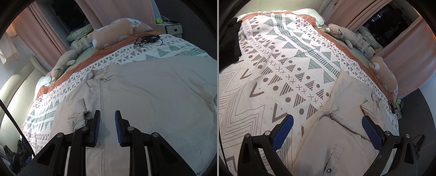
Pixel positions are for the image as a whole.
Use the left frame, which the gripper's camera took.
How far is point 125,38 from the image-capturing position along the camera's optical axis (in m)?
0.715

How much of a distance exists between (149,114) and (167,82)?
135mm

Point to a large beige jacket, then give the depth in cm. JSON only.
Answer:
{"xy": [149, 86], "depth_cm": 26.9}

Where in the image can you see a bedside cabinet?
[172, 28]

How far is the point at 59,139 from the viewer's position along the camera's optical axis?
0.198 feet

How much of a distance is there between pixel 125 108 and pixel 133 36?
74.9 cm

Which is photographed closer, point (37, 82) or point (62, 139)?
point (62, 139)

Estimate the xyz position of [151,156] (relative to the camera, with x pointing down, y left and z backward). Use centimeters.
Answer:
(5.4, -3.6, -5.0)

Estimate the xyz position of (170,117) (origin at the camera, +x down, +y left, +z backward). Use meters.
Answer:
(0.062, -0.162, -0.170)

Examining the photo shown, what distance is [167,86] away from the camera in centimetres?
22.8

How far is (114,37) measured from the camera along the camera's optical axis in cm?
72.8

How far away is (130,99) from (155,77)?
129 mm

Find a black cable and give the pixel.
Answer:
[148,39]

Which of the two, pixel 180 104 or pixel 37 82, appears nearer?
pixel 180 104

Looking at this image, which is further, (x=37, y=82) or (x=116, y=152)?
(x=37, y=82)

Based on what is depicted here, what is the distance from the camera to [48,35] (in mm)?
871

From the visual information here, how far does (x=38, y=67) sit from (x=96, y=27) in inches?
49.27

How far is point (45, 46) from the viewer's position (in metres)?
1.007

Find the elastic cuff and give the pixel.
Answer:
(87, 114)

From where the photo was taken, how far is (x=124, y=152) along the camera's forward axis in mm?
172

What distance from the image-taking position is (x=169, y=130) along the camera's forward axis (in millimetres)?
152
